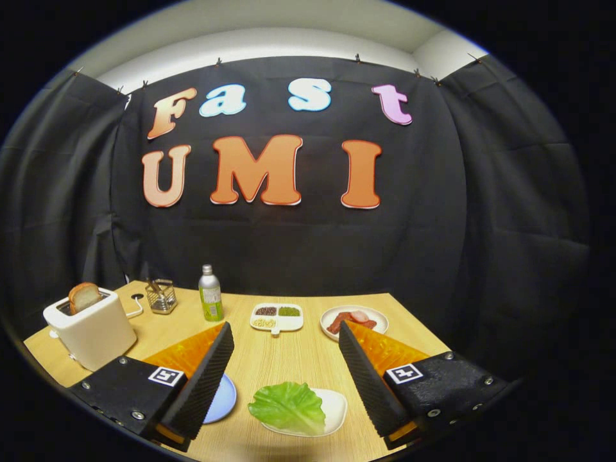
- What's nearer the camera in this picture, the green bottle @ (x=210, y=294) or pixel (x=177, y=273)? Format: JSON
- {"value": "green bottle @ (x=210, y=294)"}
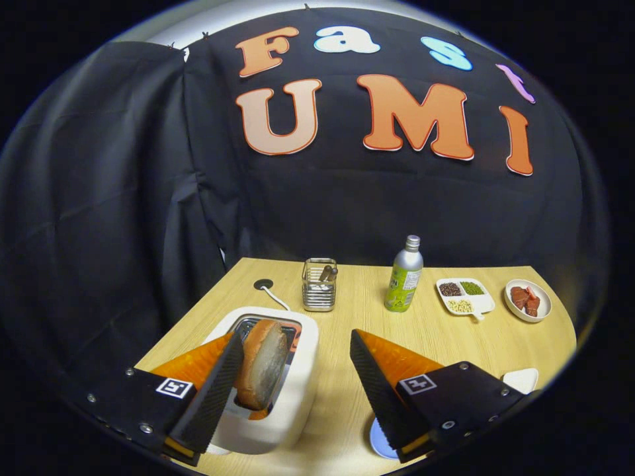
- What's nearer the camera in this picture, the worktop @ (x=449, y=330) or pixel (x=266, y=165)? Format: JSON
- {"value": "worktop @ (x=449, y=330)"}
